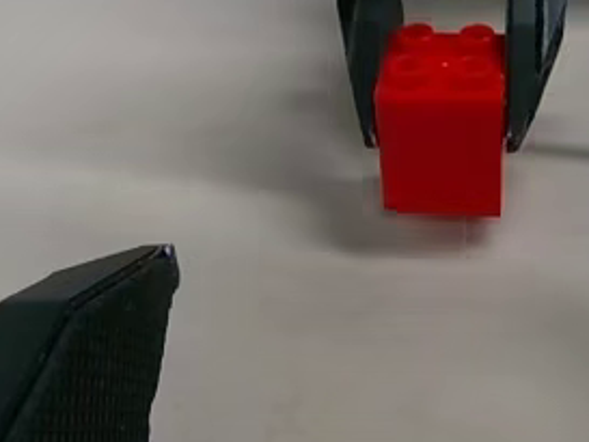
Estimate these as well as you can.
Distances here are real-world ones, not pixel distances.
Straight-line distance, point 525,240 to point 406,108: 4.5 centimeters.
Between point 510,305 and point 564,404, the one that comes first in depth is point 564,404.
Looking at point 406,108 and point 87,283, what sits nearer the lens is point 87,283.
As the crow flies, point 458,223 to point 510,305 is 3.4 centimeters.
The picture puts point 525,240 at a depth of 21.2 centimeters.
